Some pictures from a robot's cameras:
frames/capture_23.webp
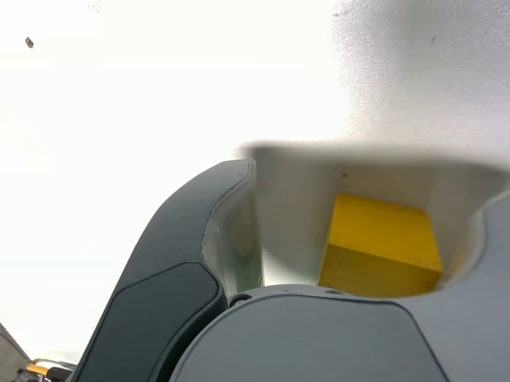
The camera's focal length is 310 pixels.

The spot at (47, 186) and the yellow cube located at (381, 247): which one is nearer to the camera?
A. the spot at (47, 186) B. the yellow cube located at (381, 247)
B.
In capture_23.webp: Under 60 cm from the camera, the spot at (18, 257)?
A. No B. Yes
B.
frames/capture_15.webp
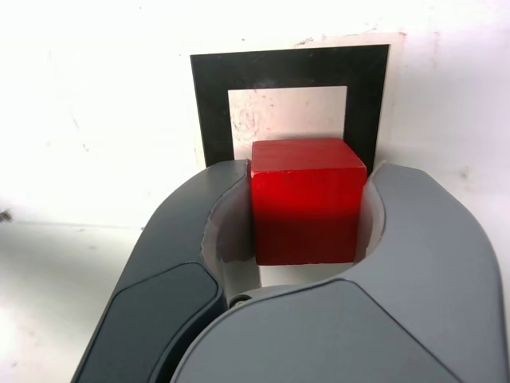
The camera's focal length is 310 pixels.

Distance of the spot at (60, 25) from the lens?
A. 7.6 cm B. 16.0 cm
B.
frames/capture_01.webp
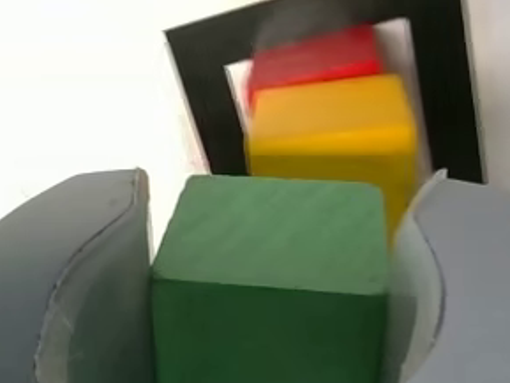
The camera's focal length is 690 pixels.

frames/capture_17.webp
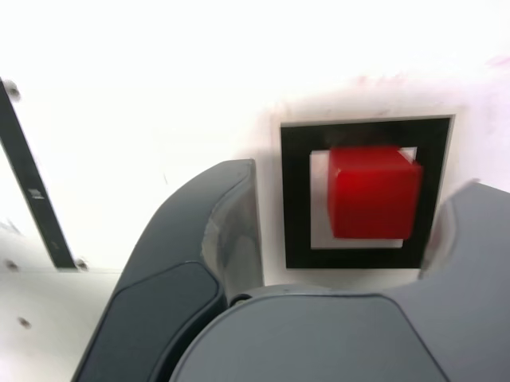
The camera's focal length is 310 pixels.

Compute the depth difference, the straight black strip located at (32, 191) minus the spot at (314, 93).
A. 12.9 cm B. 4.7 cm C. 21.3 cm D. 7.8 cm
B.
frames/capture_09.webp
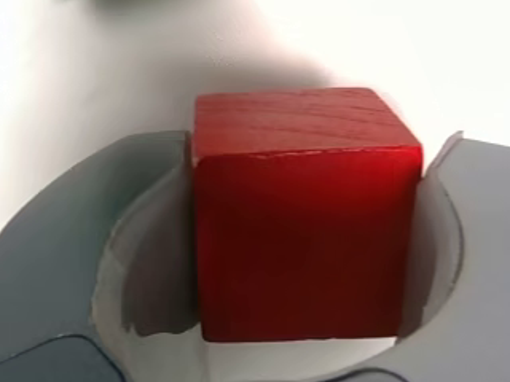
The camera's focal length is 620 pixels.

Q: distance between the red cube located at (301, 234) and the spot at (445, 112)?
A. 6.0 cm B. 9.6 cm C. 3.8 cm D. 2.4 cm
B.
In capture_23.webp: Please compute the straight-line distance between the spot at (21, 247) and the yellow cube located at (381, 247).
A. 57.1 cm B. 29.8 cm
B.
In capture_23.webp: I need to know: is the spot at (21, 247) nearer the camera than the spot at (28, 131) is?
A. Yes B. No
B.
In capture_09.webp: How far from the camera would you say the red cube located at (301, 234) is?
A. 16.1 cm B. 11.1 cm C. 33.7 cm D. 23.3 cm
B.
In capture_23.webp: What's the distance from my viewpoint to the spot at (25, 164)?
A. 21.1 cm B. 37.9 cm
A.
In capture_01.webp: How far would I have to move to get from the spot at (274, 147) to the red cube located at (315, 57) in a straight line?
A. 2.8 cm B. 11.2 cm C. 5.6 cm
C.
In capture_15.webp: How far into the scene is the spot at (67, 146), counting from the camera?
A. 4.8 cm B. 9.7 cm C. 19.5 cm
C.
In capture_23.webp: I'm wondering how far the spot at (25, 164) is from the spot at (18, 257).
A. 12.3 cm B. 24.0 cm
A.
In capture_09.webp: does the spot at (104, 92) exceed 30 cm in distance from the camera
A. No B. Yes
A.
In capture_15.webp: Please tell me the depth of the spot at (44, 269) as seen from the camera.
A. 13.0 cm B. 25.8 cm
B.
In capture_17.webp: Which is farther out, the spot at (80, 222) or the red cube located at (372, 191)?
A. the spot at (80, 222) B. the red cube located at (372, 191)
A.
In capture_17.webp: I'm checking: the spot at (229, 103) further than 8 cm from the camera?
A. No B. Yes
B.
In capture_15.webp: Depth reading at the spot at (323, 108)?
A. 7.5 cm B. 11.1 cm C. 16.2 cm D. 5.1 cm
C.
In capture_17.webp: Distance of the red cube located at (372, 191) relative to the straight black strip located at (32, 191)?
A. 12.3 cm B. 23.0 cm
B.
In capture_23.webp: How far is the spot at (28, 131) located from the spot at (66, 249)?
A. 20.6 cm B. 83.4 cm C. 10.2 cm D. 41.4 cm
C.
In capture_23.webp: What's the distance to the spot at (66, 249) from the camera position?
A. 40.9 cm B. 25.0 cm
B.
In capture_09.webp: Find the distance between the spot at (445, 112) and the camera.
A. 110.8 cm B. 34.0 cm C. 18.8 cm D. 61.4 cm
C.
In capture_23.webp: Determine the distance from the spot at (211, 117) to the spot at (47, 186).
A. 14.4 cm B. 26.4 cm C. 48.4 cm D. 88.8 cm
A.
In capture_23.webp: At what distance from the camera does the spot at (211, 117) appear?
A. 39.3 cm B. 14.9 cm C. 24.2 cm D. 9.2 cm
B.
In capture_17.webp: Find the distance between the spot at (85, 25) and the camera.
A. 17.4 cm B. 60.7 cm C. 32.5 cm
A.
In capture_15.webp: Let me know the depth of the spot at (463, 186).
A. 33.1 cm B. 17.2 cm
B.
